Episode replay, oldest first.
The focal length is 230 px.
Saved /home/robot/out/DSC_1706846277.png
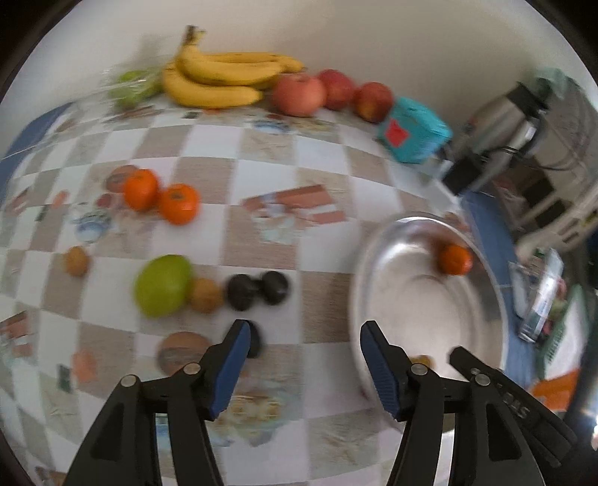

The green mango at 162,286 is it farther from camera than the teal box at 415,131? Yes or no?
No

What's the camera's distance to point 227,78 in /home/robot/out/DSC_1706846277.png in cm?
22.3 cm

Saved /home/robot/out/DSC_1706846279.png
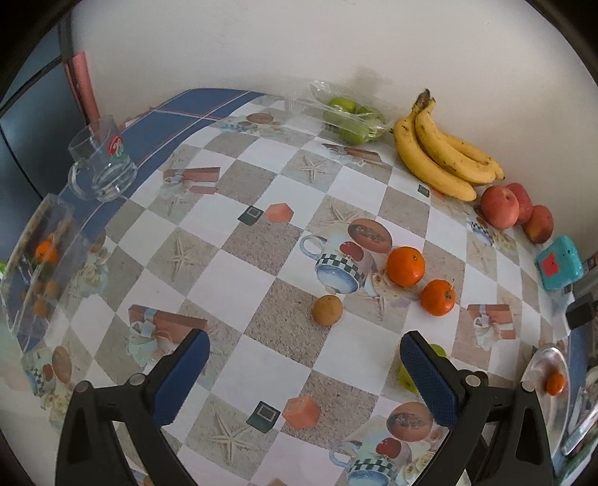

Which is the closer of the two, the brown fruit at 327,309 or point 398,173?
The brown fruit at 327,309

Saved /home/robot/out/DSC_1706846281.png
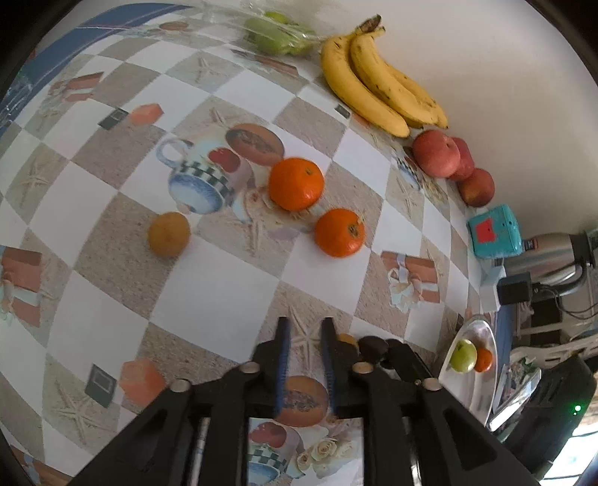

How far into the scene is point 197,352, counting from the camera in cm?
12.1 cm

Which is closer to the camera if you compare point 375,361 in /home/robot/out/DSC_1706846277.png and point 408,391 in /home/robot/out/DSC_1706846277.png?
Point 408,391 in /home/robot/out/DSC_1706846277.png

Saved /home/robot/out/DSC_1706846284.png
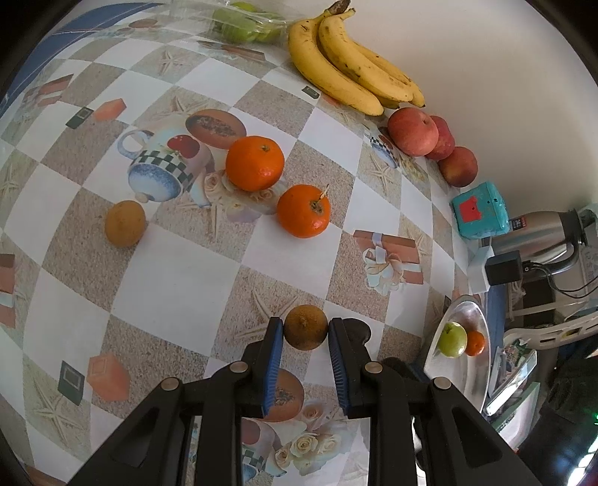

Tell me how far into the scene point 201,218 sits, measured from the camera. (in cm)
13.7 cm

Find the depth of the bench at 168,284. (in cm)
11.9 cm

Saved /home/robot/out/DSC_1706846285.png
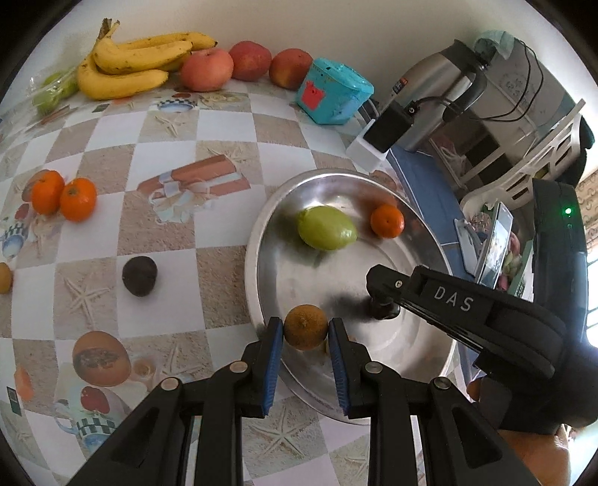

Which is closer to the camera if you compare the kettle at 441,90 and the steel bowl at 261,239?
The steel bowl

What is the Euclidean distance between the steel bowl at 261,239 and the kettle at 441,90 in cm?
42.1 cm

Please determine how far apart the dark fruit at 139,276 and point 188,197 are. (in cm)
8.3 cm

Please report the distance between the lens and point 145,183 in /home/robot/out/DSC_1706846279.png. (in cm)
26.6 cm

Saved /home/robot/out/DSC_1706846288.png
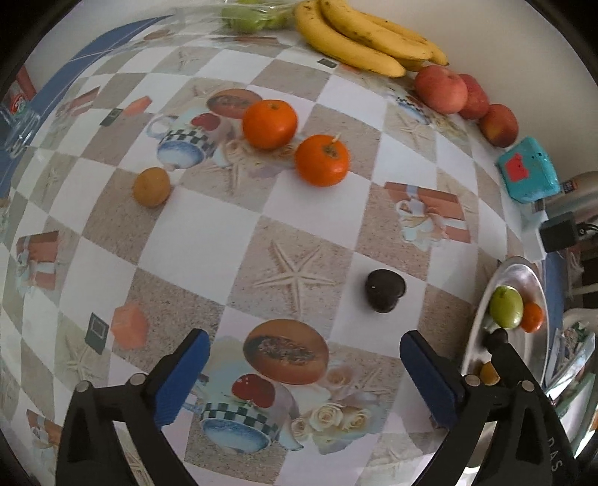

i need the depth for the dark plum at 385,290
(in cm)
13.1 cm

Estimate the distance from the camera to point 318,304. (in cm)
14.2 cm

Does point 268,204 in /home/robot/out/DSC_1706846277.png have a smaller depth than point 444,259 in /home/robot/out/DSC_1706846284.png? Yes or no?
Yes

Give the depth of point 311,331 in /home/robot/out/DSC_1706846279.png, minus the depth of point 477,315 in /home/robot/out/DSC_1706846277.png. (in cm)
-3.3 cm

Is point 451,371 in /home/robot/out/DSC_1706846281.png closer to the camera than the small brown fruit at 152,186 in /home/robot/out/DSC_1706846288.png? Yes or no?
No

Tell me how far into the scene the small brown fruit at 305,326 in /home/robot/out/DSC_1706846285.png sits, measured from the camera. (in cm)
11.7 cm

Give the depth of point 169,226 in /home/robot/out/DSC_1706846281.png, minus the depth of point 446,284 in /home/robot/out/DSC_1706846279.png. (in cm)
-8.5 cm

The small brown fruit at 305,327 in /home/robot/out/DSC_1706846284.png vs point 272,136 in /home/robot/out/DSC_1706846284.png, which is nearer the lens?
The small brown fruit at 305,327 in /home/robot/out/DSC_1706846284.png

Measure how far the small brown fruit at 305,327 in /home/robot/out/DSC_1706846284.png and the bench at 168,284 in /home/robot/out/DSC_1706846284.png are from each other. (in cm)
8.3 cm

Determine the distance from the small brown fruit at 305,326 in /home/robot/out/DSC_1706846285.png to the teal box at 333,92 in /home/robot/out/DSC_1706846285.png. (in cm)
28.6 cm

